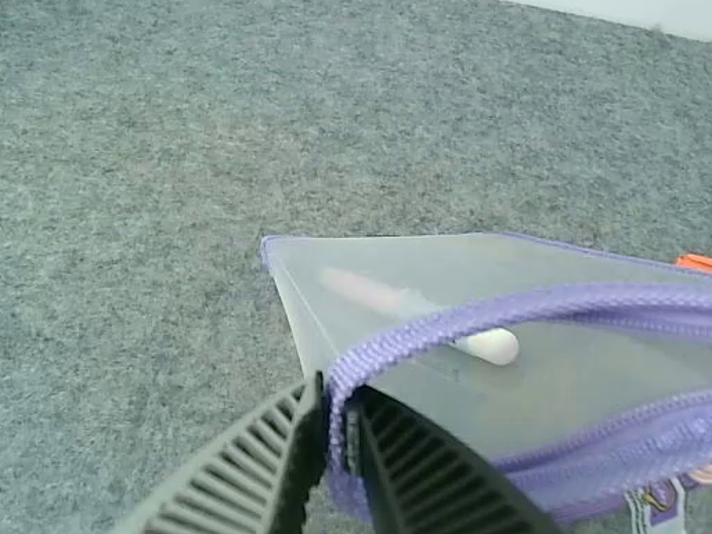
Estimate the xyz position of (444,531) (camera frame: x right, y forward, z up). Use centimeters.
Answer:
(1.2, 8.6, -3.7)

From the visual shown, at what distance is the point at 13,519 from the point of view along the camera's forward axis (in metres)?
0.242

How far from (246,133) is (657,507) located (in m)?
0.287

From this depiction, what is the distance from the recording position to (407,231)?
1.124 feet

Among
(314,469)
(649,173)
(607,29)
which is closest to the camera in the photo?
(314,469)

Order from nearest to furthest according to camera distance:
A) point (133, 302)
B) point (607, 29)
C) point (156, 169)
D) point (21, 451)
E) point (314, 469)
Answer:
point (314, 469)
point (21, 451)
point (133, 302)
point (156, 169)
point (607, 29)

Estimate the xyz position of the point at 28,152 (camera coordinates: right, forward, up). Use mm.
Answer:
(-175, 343, 61)

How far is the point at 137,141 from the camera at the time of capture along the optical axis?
1.168 feet

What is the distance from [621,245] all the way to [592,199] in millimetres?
34

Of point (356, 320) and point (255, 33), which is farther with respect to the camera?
point (255, 33)

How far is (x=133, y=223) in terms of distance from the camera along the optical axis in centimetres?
32.5

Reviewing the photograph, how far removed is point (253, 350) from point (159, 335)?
44 mm

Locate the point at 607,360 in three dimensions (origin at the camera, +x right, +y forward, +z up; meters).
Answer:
(0.117, 0.287, -0.044)

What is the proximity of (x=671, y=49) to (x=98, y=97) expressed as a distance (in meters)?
0.398

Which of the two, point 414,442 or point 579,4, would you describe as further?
point 579,4

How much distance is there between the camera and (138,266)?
0.312 metres

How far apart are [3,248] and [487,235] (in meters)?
0.247

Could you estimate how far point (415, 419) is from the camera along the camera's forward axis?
11.7 cm

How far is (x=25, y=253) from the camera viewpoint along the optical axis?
1.011 feet

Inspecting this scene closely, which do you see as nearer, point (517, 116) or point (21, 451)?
point (21, 451)

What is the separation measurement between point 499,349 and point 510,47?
0.249m

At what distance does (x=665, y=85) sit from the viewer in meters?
0.440

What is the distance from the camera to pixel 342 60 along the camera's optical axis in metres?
0.415
